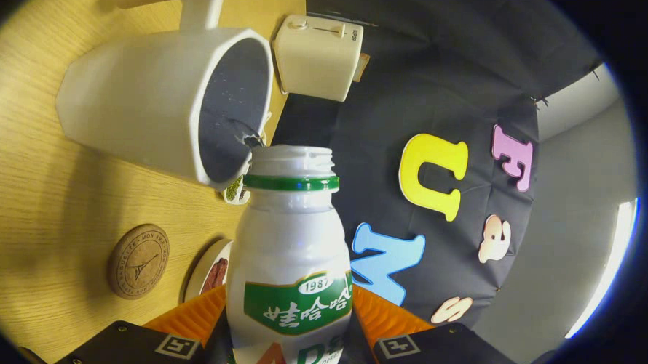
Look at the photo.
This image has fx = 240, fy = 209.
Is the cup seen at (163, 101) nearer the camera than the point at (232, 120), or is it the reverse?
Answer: cup seen at (163, 101)
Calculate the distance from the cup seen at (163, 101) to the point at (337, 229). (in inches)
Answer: 3.5
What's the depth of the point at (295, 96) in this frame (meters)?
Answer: 0.826
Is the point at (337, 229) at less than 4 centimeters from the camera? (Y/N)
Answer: N
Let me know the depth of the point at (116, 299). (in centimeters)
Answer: 14.5
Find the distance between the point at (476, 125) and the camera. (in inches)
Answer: 36.8
